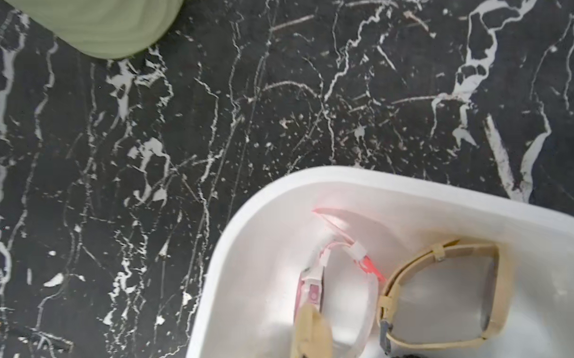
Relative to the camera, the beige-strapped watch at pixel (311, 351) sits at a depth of 7.6cm.
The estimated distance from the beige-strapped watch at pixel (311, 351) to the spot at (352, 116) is 15.2cm.
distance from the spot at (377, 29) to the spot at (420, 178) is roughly 9.4cm
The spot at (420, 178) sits 18.5cm from the camera.
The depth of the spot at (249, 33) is 23.2cm.
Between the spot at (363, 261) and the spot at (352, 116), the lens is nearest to the spot at (363, 261).
